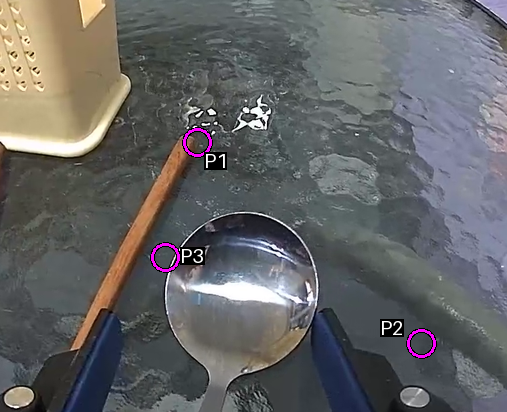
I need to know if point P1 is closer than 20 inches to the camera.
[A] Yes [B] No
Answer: A
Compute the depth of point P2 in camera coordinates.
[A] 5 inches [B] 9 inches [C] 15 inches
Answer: A
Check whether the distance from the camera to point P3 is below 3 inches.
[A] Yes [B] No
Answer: B
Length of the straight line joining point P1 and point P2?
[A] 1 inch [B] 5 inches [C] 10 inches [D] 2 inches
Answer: B
